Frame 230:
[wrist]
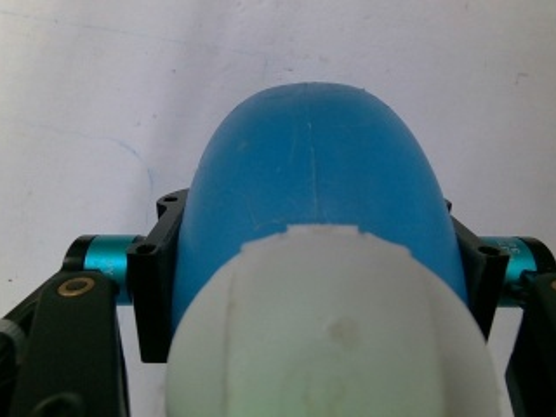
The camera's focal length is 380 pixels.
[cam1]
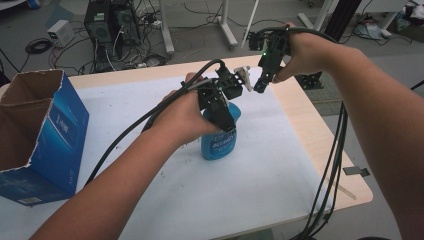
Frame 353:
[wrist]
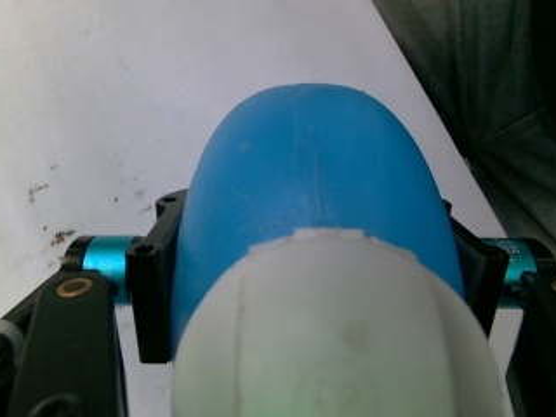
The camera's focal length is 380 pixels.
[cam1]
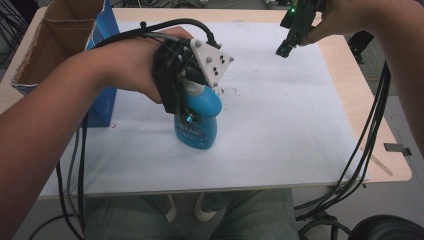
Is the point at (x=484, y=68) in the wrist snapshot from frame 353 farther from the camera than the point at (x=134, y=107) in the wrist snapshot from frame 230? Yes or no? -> Yes.
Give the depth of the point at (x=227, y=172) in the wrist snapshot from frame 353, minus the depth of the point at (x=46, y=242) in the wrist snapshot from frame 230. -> -5.7 inches.
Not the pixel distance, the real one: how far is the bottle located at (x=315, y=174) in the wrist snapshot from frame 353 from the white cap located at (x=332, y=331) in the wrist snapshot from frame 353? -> ~1.5 inches.
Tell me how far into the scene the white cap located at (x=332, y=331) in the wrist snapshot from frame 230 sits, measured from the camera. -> ~2.3 inches.
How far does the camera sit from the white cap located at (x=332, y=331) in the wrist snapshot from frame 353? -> ~2.3 inches.
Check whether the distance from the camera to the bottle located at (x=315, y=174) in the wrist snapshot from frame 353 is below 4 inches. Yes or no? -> Yes.
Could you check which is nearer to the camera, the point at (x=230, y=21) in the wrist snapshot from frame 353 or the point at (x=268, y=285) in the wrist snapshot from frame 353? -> The point at (x=268, y=285) in the wrist snapshot from frame 353.
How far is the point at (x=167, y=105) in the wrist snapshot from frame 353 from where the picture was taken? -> ~9.2 inches.
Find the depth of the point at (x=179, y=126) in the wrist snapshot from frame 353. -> ~9.2 inches.
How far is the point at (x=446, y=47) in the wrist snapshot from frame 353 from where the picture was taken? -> ~13.1 inches.
